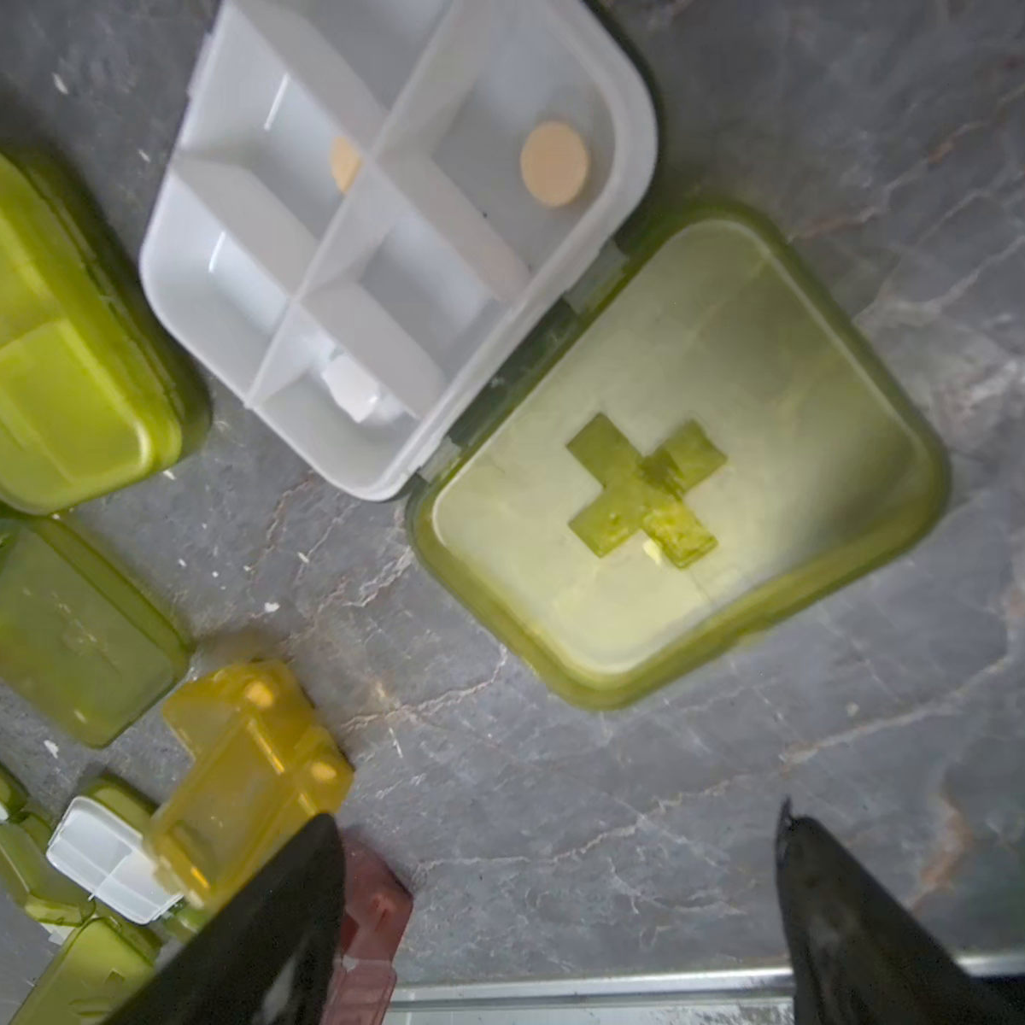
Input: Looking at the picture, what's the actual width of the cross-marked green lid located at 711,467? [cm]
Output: 7.3 cm
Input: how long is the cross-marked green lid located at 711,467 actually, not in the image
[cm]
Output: 10.8 cm
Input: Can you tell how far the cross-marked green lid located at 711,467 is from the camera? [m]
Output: 0.120 m
